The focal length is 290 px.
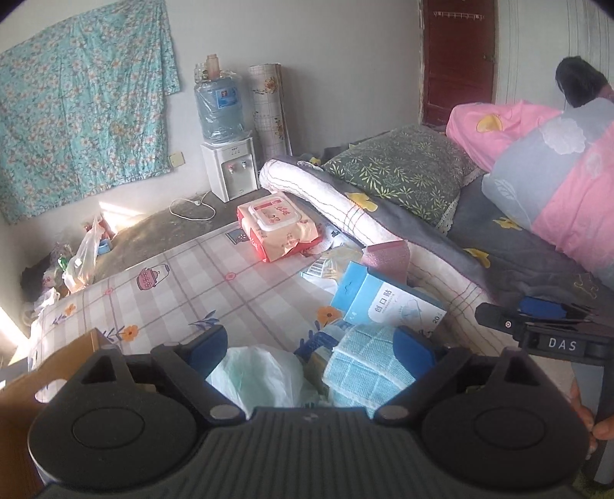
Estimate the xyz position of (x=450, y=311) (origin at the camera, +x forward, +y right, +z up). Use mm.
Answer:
(354, 191, -67)

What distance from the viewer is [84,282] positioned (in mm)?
1220

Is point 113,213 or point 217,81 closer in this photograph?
point 217,81

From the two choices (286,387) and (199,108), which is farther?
(199,108)

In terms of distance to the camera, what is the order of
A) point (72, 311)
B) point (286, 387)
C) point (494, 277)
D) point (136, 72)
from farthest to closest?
point (136, 72) > point (72, 311) > point (494, 277) > point (286, 387)

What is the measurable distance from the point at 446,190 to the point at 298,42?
5.860 feet

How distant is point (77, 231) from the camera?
143.2 centimetres

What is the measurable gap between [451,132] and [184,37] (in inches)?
62.50

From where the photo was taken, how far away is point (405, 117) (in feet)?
8.350

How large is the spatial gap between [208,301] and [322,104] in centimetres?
201.9

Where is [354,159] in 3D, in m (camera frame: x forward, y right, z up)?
(0.587, 0.097, 0.222)

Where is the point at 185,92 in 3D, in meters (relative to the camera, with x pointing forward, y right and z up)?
(1.427, -0.769, 1.047)

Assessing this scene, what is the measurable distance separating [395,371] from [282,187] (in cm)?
49.5

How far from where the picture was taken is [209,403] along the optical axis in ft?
0.207

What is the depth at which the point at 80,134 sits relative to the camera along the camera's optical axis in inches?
45.63

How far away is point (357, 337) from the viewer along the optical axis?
0.268 m

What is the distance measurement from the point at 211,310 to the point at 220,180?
4.575 feet

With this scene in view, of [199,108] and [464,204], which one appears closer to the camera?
[464,204]

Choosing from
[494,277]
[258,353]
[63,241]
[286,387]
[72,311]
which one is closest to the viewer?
[286,387]

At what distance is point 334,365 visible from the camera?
26.1cm

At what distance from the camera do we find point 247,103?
5.252ft

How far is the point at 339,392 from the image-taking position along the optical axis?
248 mm

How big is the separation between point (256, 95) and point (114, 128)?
914 millimetres
